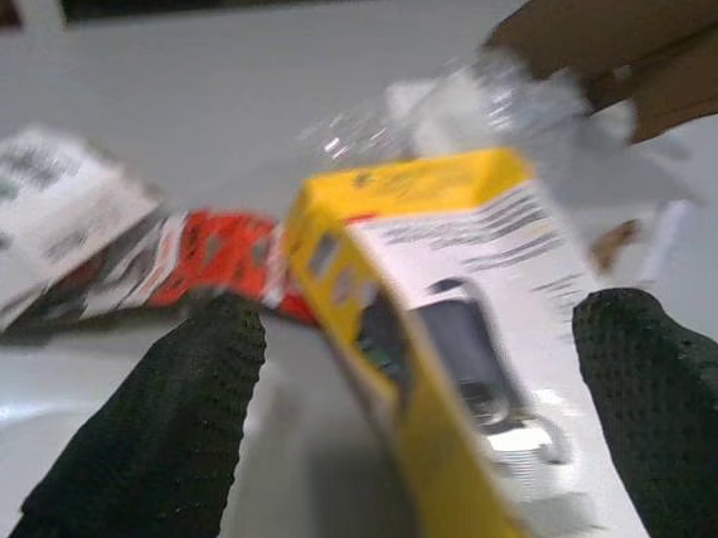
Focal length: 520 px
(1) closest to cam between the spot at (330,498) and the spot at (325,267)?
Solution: spot at (330,498)
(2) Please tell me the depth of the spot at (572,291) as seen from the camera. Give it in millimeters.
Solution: 195
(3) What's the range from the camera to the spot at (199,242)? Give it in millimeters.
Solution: 233
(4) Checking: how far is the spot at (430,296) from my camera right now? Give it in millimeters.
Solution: 198
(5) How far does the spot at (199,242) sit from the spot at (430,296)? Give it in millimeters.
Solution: 108
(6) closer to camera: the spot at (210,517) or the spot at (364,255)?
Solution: spot at (210,517)
